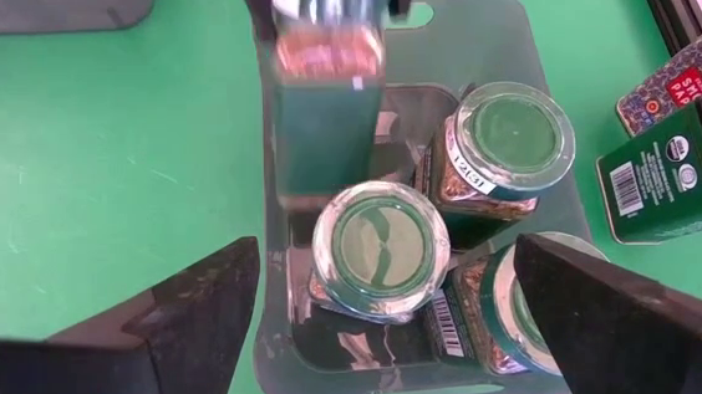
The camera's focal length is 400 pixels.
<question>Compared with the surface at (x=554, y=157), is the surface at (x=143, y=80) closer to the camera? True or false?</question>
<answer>False.</answer>
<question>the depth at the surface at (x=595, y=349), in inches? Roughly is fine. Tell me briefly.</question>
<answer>3 in.</answer>
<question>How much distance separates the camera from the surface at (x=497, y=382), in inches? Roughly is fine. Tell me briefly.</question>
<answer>6 in from the camera.</answer>
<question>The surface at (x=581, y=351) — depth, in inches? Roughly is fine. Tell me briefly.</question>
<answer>Looks like 3 in.</answer>
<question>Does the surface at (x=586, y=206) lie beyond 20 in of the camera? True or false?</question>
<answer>False.</answer>
